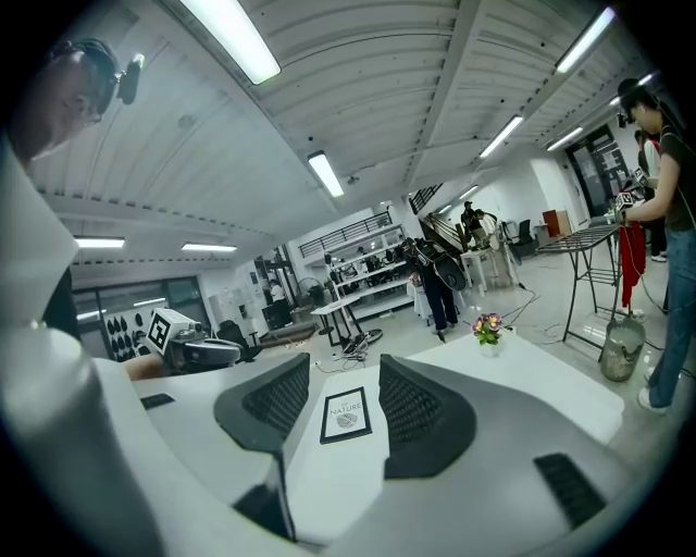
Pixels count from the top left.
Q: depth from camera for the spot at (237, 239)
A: 138.9 inches
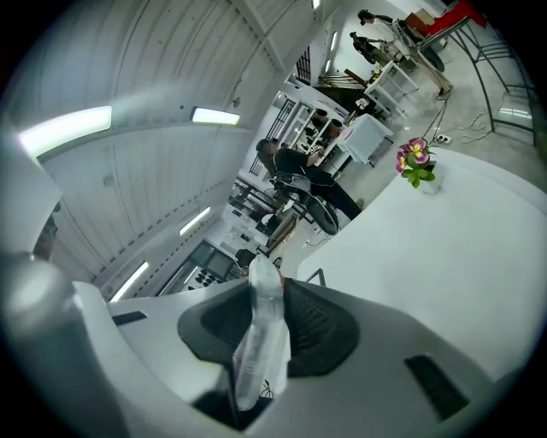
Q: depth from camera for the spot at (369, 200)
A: 53.1 inches
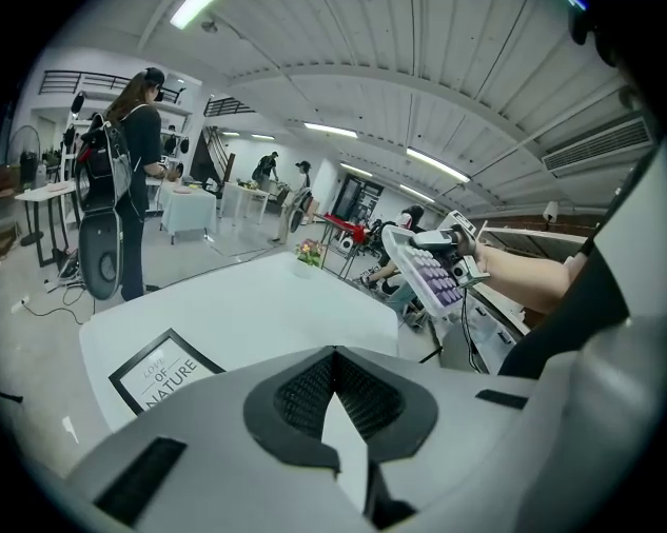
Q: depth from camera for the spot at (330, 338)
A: 16.4 inches
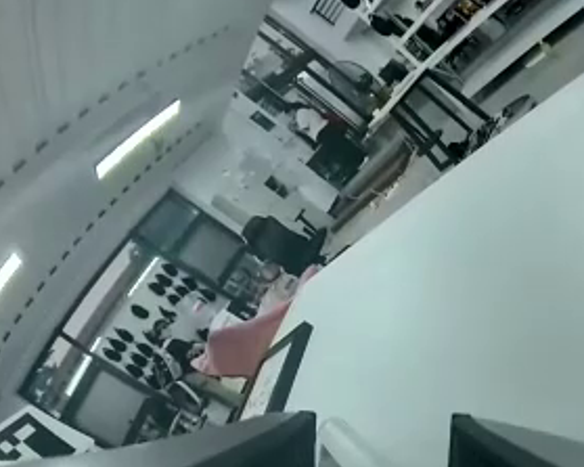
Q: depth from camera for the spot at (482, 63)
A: 107.3 inches
